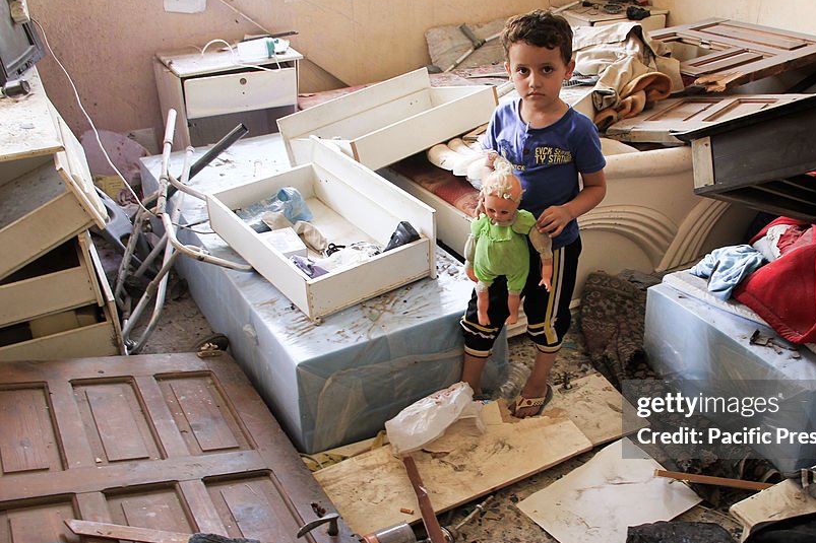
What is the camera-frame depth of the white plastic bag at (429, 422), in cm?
255.3
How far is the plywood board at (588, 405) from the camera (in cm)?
286.1
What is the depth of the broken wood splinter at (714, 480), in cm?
247.3
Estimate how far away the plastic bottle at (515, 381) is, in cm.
296.3
